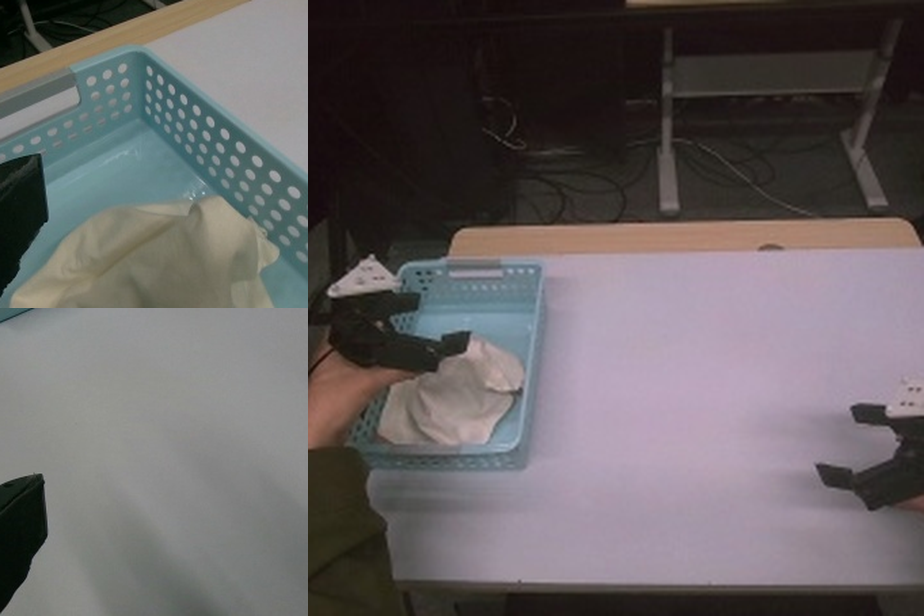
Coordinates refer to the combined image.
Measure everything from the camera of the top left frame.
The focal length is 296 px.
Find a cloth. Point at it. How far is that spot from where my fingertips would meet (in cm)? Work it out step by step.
Where the fingertips would meet: pixel (188, 165), depth ~ 11.4 cm
Cloth: pixel (160, 261), depth ~ 14.7 cm
Ahead = object depth - fingertip depth = 14.7 - 11.4 = 3.3 cm
Right of the fingertips ~ -1.1 cm
Down from the fingertips ~ 5.1 cm
Straight-line distance = sqrt(ahead**2 + right**2 + down**2) = sqrt(3.3**2 + (-1.1)**2 + 5.1**2) = 6.2 cm
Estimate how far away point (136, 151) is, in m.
0.286
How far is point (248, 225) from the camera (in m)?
0.141
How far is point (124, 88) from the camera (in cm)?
27.4
